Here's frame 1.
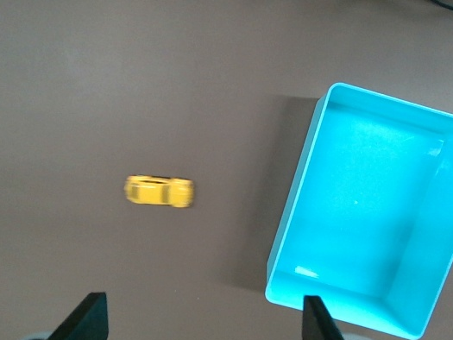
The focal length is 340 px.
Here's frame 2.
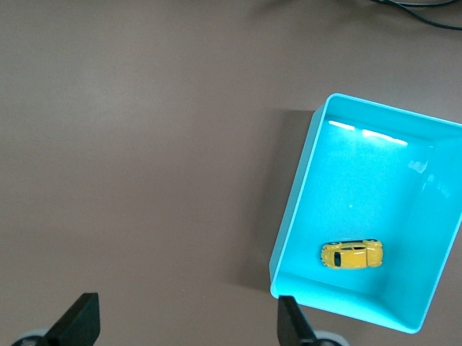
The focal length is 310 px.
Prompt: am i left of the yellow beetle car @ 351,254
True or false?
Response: True.

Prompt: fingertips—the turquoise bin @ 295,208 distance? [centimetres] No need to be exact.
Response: 33

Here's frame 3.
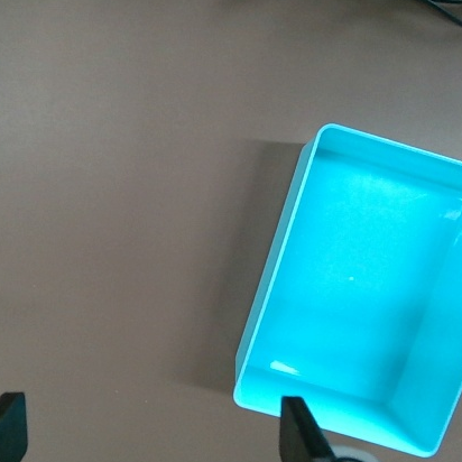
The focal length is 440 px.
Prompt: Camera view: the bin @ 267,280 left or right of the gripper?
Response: right

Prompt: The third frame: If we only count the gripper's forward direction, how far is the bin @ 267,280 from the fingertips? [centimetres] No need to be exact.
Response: 33

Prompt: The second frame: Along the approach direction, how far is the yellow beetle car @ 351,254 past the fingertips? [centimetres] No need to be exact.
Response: 35

